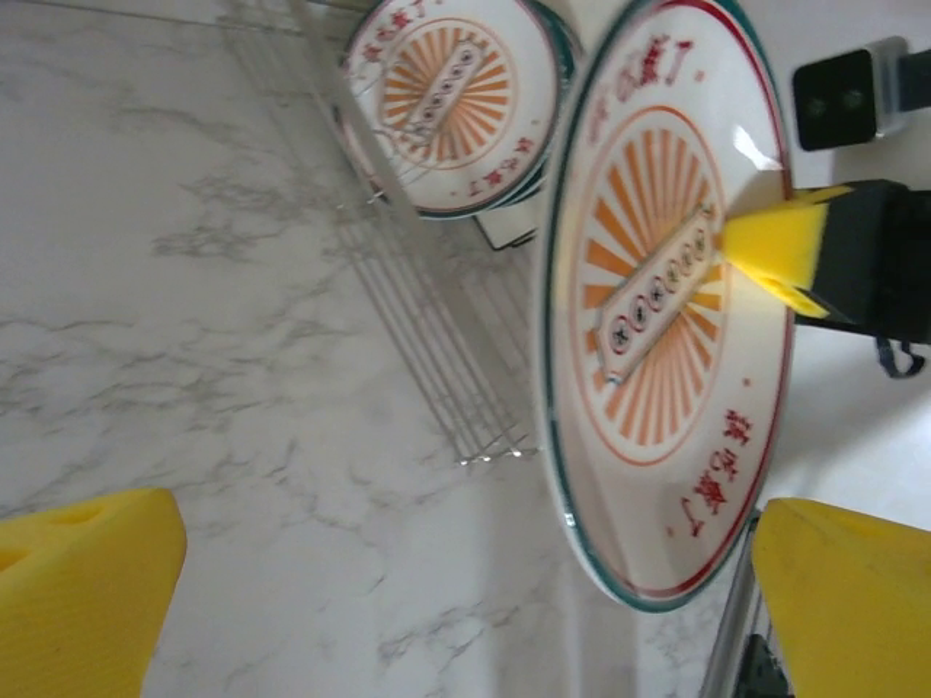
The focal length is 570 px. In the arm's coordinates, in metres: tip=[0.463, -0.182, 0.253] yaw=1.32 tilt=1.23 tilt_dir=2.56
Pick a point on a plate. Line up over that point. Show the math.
Plate: pixel (669, 291)
Where the gripper would land: (100, 635)
Error right in the image ~ 0.099 m
Error up in the image ~ 0.106 m
Image right, in the arm's axes = (cos(yaw), sin(yaw)) = (cos(1.32), sin(1.32)) = (0.248, 0.969)
Image up, in the arm's axes = (-sin(yaw), cos(yaw)) = (-0.969, 0.248)
Move = error right * image right + error up * image up = 0.099 * (0.248, 0.969) + 0.106 * (-0.969, 0.248) = (-0.078, 0.122) m
Goal = tip + move = (0.463, -0.182) + (-0.078, 0.122) = (0.385, -0.060) m
Length of the move = sqrt((-0.078)**2 + 0.122**2) = 0.145 m
Lined up before the move (within 0.02 m)? 0.145 >= 0.02, so no
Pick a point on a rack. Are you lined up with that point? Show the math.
Rack: pixel (437, 333)
Where the gripper would land: (100, 635)
Error right in the image ~ 0.173 m
Error up in the image ~ 0.242 m
Image right, in the arm's axes = (cos(yaw), sin(yaw)) = (cos(1.32), sin(1.32)) = (0.248, 0.969)
Image up, in the arm's axes = (-sin(yaw), cos(yaw)) = (-0.969, 0.248)
Move = error right * image right + error up * image up = 0.173 * (0.248, 0.969) + 0.242 * (-0.969, 0.248) = (-0.192, 0.228) m
Goal = tip + move = (0.463, -0.182) + (-0.192, 0.228) = (0.271, 0.046) m
Length of the move = sqrt((-0.192)**2 + 0.228**2) = 0.298 m
Lined up (within 0.02 m)? 0.298 >= 0.02, so no
